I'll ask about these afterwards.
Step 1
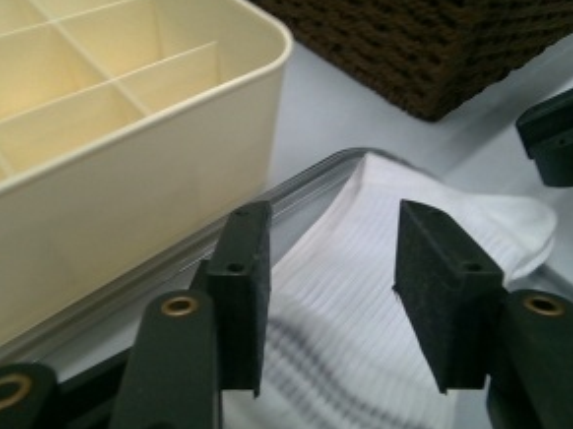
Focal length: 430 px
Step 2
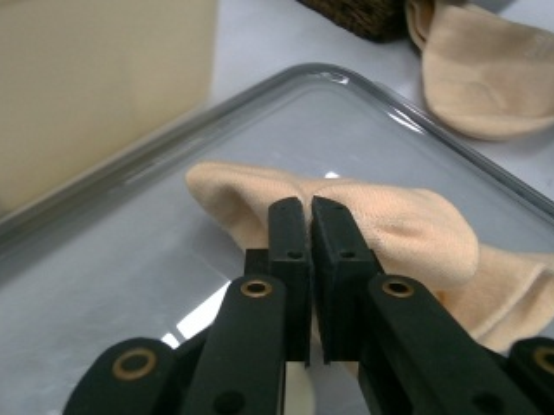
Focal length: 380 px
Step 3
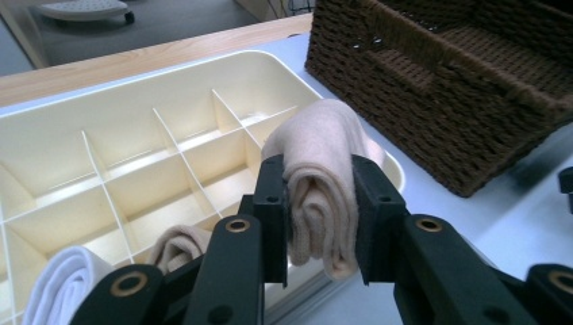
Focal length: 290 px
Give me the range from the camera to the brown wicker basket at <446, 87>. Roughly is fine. About 25 centimeters.
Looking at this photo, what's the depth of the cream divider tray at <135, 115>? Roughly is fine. About 26 centimeters.
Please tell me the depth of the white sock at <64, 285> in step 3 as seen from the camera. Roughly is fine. About 14 centimeters.
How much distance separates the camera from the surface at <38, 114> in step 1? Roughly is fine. About 18 centimeters.
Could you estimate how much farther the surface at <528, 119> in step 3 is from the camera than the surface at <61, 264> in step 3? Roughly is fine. About 7 centimeters.
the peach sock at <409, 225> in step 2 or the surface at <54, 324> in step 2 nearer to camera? The peach sock at <409, 225> in step 2.
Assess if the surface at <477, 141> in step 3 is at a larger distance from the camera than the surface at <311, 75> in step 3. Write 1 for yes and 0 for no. 0
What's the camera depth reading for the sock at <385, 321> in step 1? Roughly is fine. About 18 centimeters.
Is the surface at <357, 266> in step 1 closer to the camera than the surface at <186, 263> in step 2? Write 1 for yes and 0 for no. 0
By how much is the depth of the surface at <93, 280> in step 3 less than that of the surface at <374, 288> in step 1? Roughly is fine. 5 centimeters.
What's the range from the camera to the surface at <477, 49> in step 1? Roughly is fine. About 24 centimeters.
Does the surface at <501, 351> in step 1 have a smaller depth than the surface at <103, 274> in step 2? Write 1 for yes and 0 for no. 1
